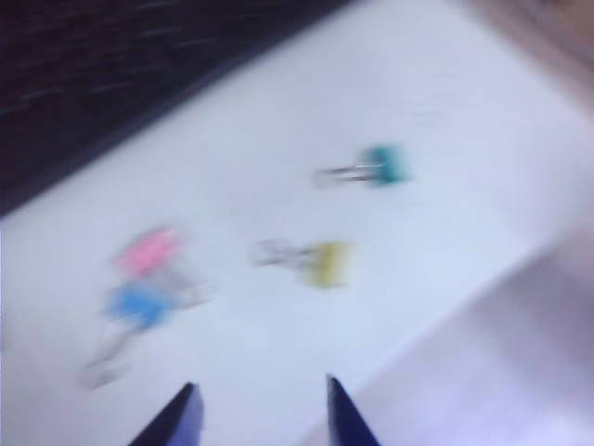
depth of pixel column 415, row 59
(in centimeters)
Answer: around 31.0 cm
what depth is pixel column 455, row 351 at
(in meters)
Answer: around 0.264 m
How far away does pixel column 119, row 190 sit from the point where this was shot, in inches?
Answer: around 9.9 in
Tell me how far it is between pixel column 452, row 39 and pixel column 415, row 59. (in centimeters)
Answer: around 3.8 cm
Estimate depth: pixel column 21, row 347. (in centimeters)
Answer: around 21.4 cm
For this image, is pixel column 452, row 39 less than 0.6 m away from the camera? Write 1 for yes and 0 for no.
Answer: 1
